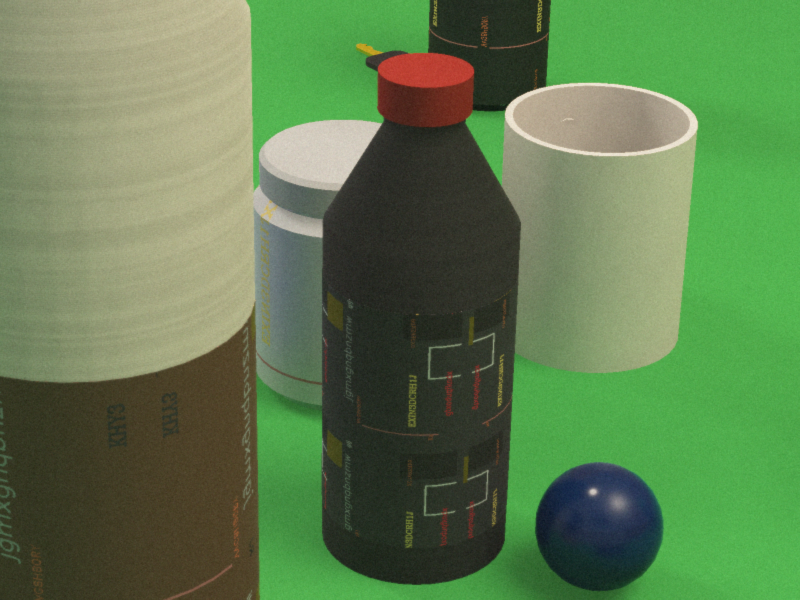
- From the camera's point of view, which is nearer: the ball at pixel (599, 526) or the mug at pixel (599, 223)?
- the ball
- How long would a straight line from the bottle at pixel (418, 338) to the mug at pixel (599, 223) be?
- 16.6 cm
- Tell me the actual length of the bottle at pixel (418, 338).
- 17.8 cm
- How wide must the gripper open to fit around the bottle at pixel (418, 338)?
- 6.3 cm
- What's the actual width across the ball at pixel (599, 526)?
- 4.2 cm
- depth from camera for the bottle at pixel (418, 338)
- 64.6 cm
